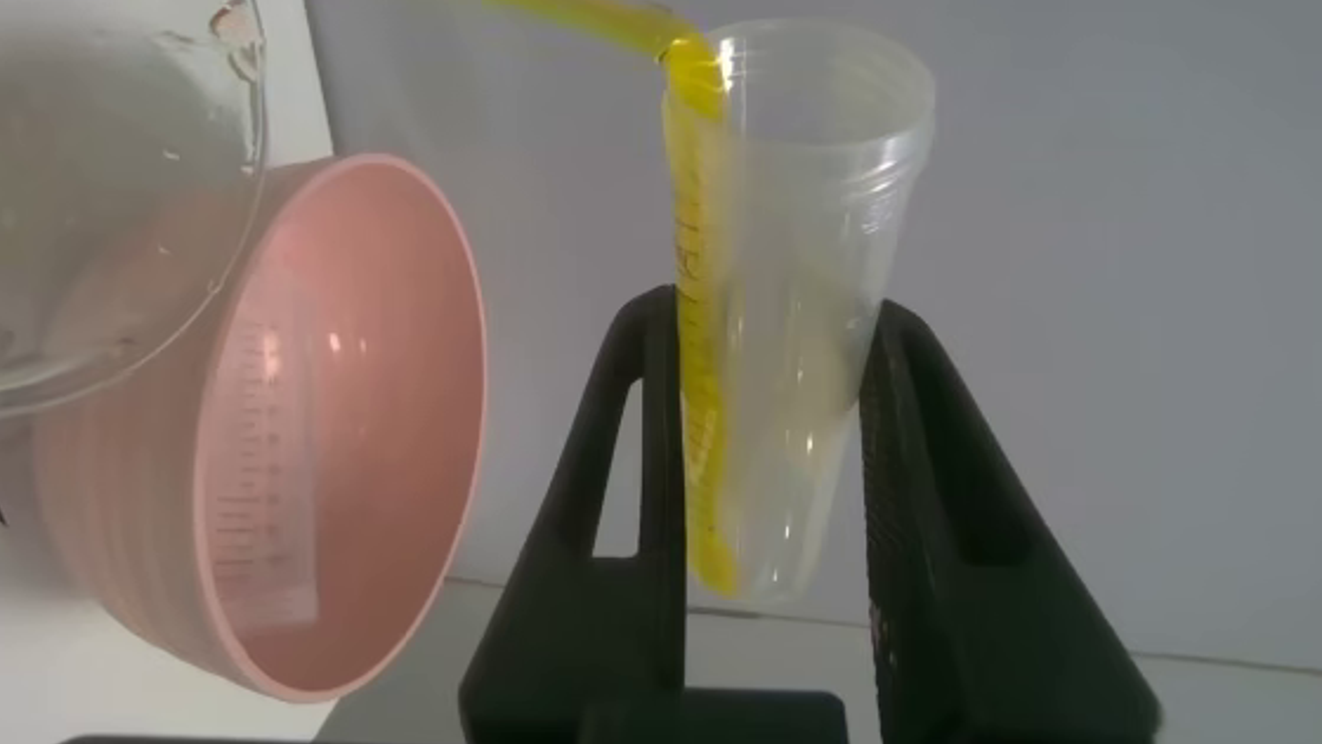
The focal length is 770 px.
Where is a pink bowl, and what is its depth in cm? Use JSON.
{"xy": [284, 431], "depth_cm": 24.6}
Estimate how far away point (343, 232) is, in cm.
24.0
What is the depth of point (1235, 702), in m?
0.40
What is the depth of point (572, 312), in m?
0.33
